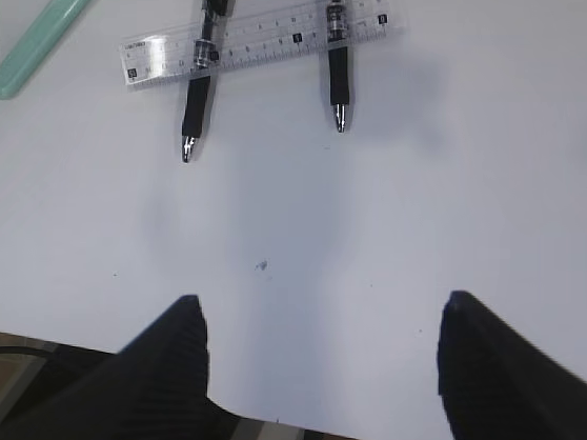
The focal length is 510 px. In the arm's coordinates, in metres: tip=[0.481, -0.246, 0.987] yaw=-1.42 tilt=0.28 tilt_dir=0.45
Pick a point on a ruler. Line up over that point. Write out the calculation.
Ruler: pixel (161, 57)
Going straight down, the gripper lands at: (339, 191)
Gap right in the picture ~ -0.105 m
Gap up in the picture ~ 0.080 m
Picture right, in the arm's axes = (cos(yaw), sin(yaw)) = (cos(-1.42), sin(-1.42)) = (0.150, -0.989)
Picture up, in the arm's axes = (-sin(yaw), cos(yaw)) = (0.989, 0.150)
Move = gap right * picture right + gap up * picture up = -0.105 * (0.150, -0.989) + 0.080 * (0.989, 0.150) = (0.063, 0.116) m
New position = tip + move = (0.481, -0.246) + (0.063, 0.116) = (0.544, -0.130) m
Length of the move = sqrt(0.063**2 + 0.116**2) = 0.132 m
Lined up before the move (within 0.02 m)? 0.132 >= 0.02, so no
